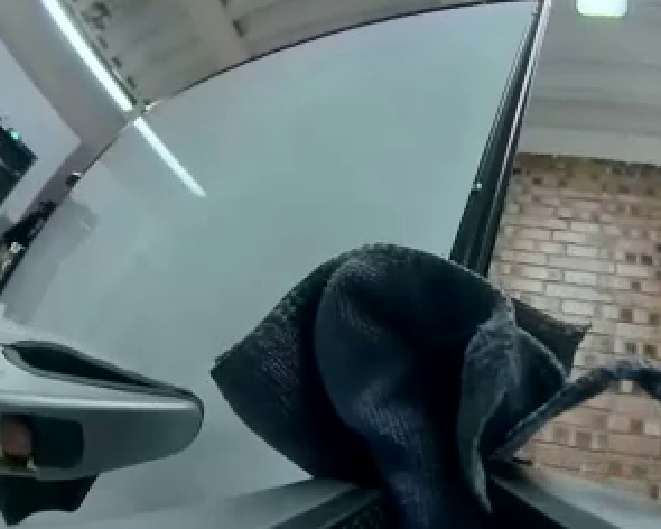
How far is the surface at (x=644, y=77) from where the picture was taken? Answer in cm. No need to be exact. 95cm
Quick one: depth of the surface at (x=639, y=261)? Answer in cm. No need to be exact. 77cm
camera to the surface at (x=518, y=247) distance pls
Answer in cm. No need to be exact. 101cm
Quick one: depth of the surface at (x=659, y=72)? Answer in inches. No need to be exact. 35in
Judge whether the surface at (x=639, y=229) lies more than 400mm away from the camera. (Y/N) Y
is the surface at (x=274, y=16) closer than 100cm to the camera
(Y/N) N
